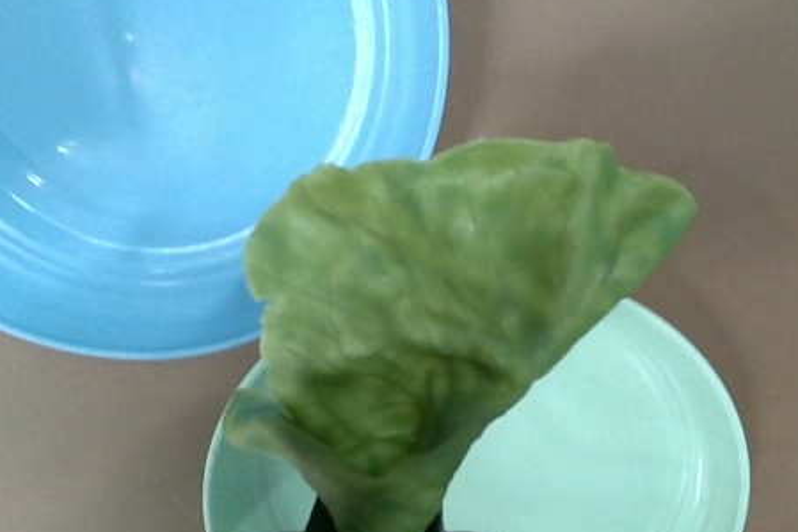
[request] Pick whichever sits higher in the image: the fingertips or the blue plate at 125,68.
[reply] The blue plate at 125,68.
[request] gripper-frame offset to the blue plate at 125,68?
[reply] 85 mm left, 110 mm up and 68 mm forward.
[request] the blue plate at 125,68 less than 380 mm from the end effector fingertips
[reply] Yes.
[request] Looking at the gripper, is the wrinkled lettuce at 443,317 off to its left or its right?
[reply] right
